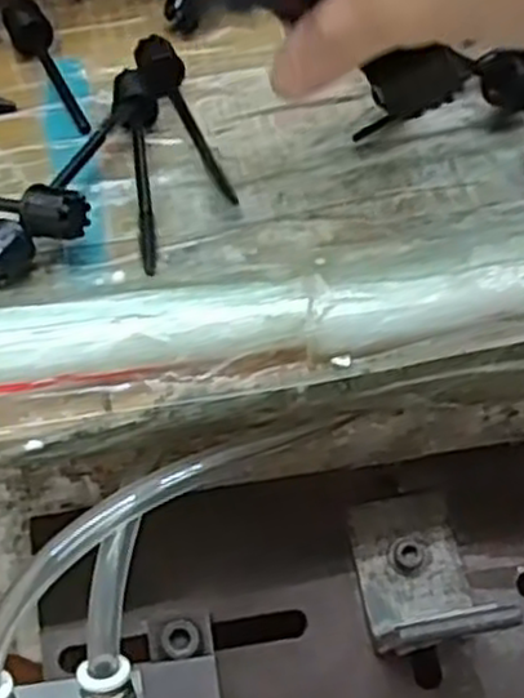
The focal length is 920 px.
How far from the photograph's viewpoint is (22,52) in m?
0.339

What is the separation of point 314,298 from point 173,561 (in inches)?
4.49

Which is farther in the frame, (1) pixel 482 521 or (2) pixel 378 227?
(1) pixel 482 521

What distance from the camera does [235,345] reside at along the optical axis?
242 mm

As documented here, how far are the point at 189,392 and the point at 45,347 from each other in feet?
0.129

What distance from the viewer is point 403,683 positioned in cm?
29.6

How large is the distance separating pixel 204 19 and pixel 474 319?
173 mm

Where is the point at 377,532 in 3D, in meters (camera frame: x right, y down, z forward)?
(0.039, 0.062, 0.308)

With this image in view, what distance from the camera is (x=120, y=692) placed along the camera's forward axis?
23.4 cm

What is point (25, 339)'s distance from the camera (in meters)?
0.239

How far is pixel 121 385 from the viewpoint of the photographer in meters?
0.244

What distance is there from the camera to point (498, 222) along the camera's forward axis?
0.281m

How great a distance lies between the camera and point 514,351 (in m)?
0.257

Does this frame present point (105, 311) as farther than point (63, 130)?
No

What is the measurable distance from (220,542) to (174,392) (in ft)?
0.291

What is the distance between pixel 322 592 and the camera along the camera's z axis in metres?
0.306

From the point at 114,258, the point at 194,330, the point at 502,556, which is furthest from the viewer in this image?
the point at 502,556

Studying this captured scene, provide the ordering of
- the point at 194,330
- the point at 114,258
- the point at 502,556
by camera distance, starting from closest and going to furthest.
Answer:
the point at 194,330 < the point at 114,258 < the point at 502,556

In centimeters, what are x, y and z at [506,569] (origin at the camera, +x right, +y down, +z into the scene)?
(8.3, 7.5, 30.9)

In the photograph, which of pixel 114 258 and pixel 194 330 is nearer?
pixel 194 330

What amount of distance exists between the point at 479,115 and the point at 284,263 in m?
0.103

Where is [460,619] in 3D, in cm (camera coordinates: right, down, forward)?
(5.6, 7.6, 25.6)

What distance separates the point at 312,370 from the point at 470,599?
0.109 metres
